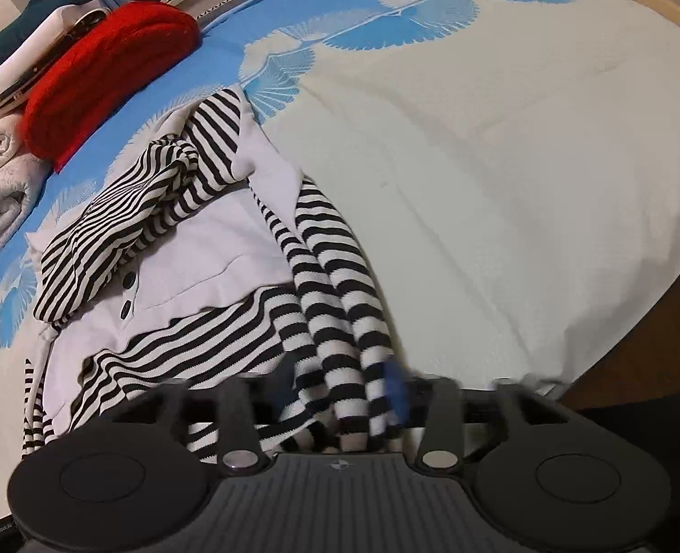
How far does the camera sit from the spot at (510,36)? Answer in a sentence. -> That's 0.308m.
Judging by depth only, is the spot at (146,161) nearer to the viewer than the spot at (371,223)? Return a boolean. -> False
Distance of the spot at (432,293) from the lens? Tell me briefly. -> Maybe 0.204m.
